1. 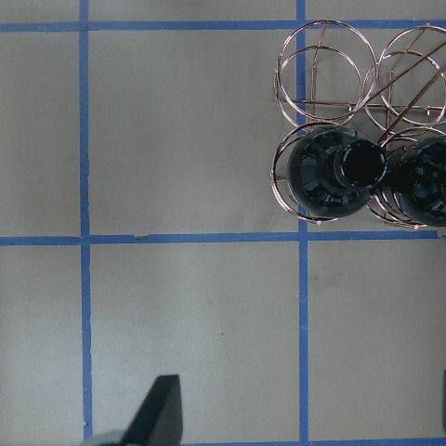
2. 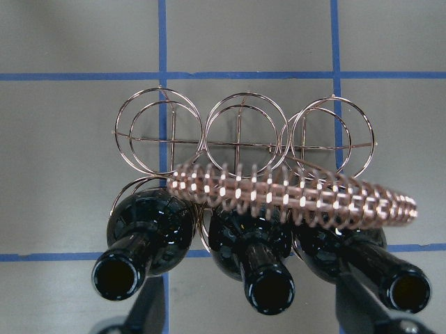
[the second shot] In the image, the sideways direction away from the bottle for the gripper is right.
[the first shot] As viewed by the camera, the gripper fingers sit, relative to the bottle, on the left.
